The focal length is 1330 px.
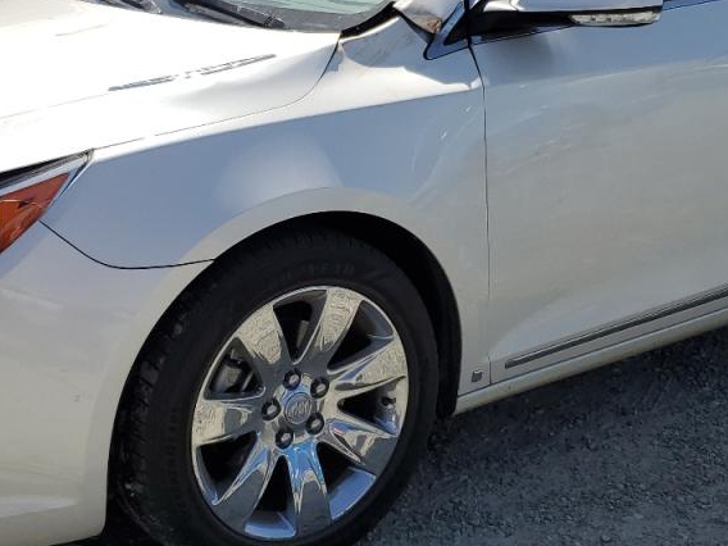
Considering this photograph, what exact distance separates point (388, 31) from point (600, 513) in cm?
129

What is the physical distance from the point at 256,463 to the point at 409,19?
3.51 ft

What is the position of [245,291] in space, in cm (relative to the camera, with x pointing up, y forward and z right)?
(-4, 273, -24)

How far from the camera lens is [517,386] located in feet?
11.0

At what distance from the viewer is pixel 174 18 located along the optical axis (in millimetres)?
3362

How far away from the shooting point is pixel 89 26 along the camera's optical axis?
3.39 metres

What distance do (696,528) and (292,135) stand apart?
139 centimetres

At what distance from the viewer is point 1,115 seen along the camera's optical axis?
8.98 ft

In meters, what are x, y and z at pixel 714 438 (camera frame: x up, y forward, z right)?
(-0.46, 3.73, 0.97)

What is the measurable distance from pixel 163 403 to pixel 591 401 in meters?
1.68

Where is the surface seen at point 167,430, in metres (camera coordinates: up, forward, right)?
(-0.31, 2.71, -0.39)

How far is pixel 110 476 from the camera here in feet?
9.21

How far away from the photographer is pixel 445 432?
3.78 metres

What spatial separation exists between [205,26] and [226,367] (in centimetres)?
91

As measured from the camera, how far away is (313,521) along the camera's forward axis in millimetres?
3012

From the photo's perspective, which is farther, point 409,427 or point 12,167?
point 409,427

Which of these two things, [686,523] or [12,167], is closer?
[12,167]

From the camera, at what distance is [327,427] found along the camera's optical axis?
9.84 ft

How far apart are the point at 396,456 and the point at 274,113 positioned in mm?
860

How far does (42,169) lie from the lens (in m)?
2.58
